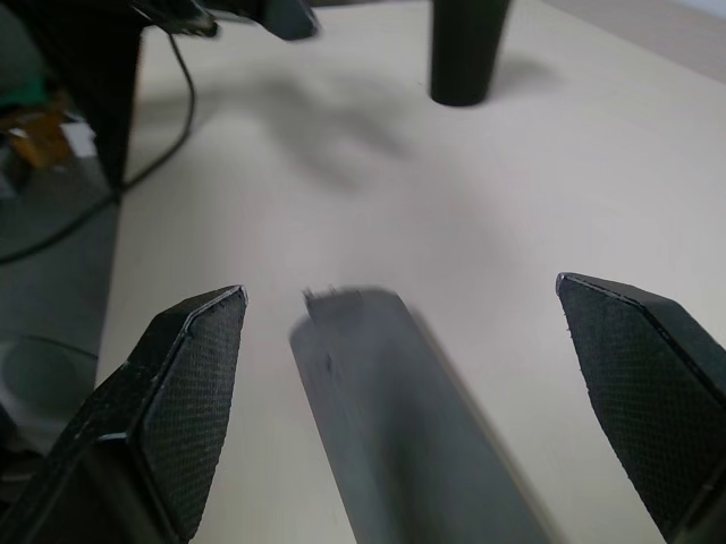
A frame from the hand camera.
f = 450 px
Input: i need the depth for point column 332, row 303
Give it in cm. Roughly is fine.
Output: 21 cm.
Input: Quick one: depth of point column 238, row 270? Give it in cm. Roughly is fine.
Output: 28 cm or so.
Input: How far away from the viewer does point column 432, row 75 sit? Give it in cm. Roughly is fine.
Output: 41 cm.
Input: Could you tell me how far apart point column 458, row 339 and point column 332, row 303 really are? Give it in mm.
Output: Around 72 mm.
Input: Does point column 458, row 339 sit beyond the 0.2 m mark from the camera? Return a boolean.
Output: True
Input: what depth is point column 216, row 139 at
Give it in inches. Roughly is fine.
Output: Close to 15 in.
